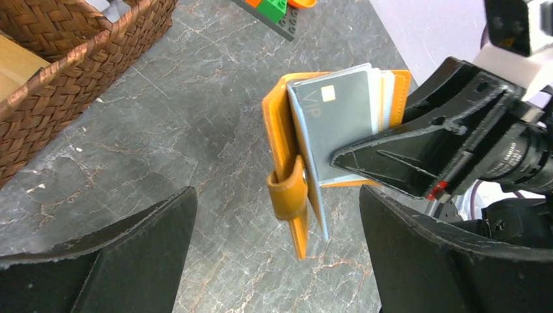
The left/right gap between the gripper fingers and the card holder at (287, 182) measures 5 millimeters right.
